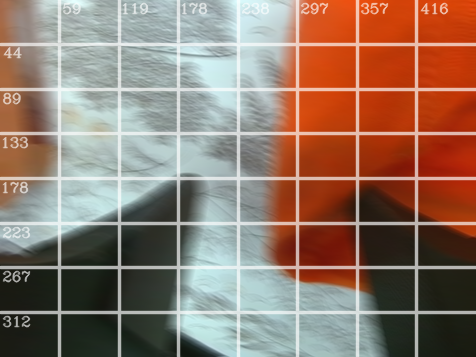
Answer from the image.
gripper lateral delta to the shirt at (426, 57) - 52 millimeters to the right
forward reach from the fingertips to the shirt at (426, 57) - 15 millimeters
